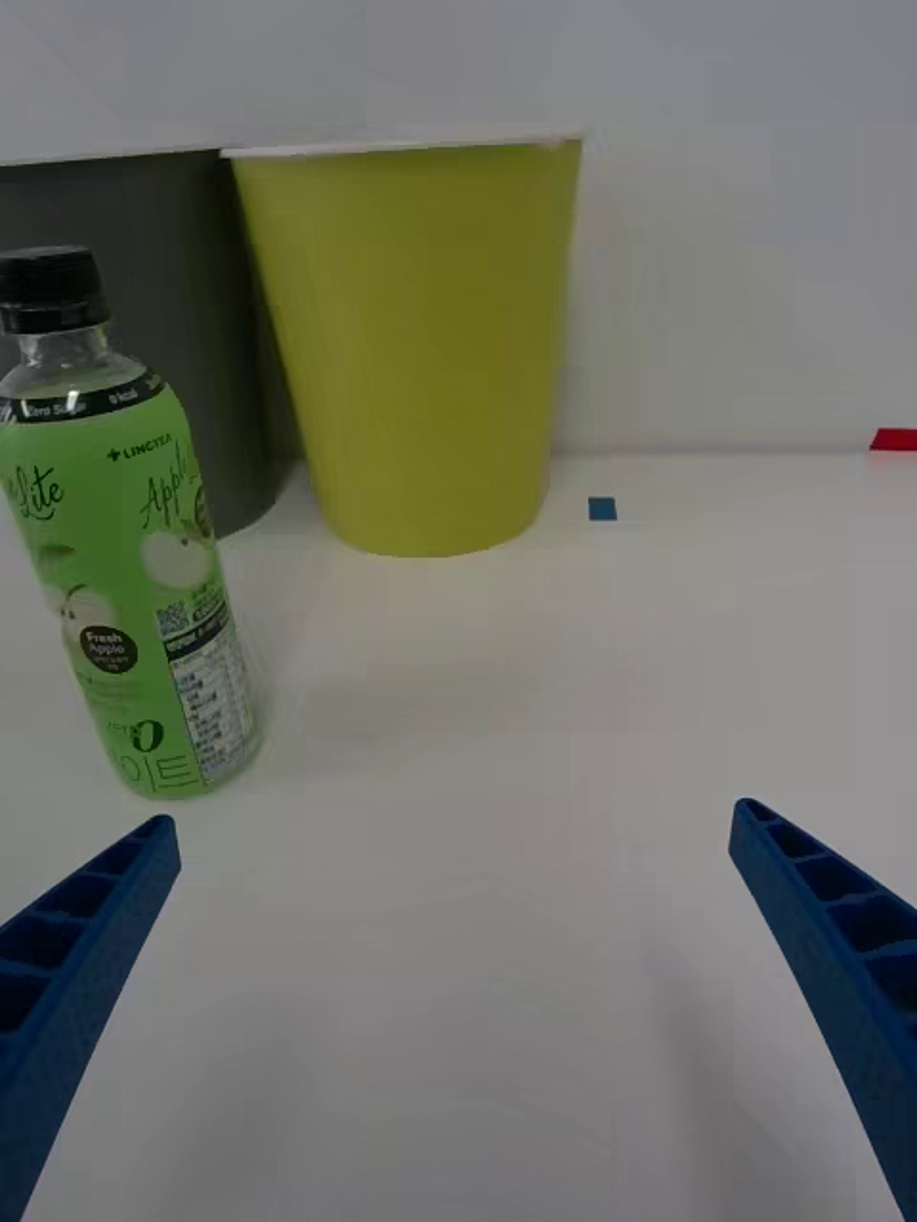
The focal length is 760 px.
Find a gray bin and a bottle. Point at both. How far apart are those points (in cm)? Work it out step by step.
Gray bin: pixel (170, 252), depth ≈ 40.5 cm
Bottle: pixel (104, 482), depth ≈ 23.7 cm
Offset in the image plane ≈ 16.1 cm
Depth offset = 40.5 - 23.7 = 16.8 cm
Straight-line distance = √(offset in the image plane² + depth offset²) = √(16.1² + 16.8²) = 23.3 cm
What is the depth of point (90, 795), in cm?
31.7
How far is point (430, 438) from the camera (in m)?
0.43
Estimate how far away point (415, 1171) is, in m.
0.20
